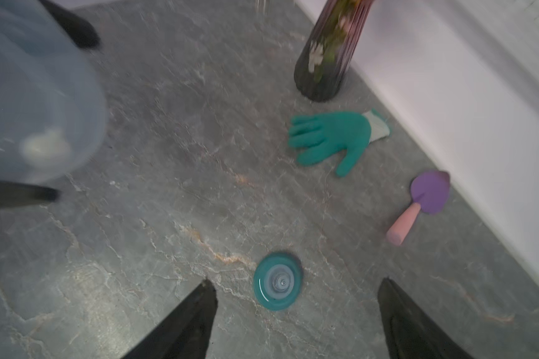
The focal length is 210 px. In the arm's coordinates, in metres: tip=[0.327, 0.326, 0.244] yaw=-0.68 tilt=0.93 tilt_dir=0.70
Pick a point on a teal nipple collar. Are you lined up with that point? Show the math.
Teal nipple collar: at (278, 282)
Going straight down, the gripper lands at: (257, 285)
Gap right in the picture ≈ 0.026 m
Gap up in the picture ≈ 0.004 m
Picture right, in the arm's axes = (cos(yaw), sin(yaw)) = (cos(-0.68), sin(-0.68)) = (0.778, -0.629)
Picture up, in the arm's axes = (-sin(yaw), cos(yaw)) = (0.629, 0.778)
Move = gap right · picture right + gap up · picture up = 0.026 · (0.778, -0.629) + 0.004 · (0.629, 0.778) = (0.023, -0.013) m
Goal = tip + move = (0.327, 0.326) + (0.023, -0.013) = (0.350, 0.313) m
Distance to move = √(0.023² + (-0.013)²) = 0.026 m
Lined up (within 0.02 m)? 0.026 ≥ 0.02, so no
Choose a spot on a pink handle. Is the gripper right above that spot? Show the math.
Pink handle: at (404, 224)
Going straight down, the gripper lands at: (257, 285)
Gap right in the picture ≈ 0.233 m
Gap up in the picture ≈ 0.087 m
Picture right, in the arm's axes = (cos(yaw), sin(yaw)) = (cos(-0.68), sin(-0.68)) = (0.778, -0.629)
Picture up, in the arm's axes = (-sin(yaw), cos(yaw)) = (0.629, 0.778)
Move = gap right · picture right + gap up · picture up = 0.233 · (0.778, -0.629) + 0.087 · (0.629, 0.778) = (0.236, -0.079) m
Goal = tip + move = (0.327, 0.326) + (0.236, -0.079) = (0.563, 0.247) m
Distance to move = √(0.236² + (-0.079)²) = 0.249 m
Lined up (within 0.02 m)? 0.249 ≥ 0.02, so no
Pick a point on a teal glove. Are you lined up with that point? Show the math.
Teal glove: at (332, 140)
Going straight down, the gripper lands at: (257, 285)
Gap right in the picture ≈ 0.118 m
Gap up in the picture ≈ 0.228 m
Picture right, in the arm's axes = (cos(yaw), sin(yaw)) = (cos(-0.68), sin(-0.68)) = (0.778, -0.629)
Picture up, in the arm's axes = (-sin(yaw), cos(yaw)) = (0.629, 0.778)
Move = gap right · picture right + gap up · picture up = 0.118 · (0.778, -0.629) + 0.228 · (0.629, 0.778) = (0.235, 0.103) m
Goal = tip + move = (0.327, 0.326) + (0.235, 0.103) = (0.562, 0.429) m
Distance to move = √(0.235² + 0.103²) = 0.257 m
Lined up (within 0.02 m)? 0.257 ≥ 0.02, so no
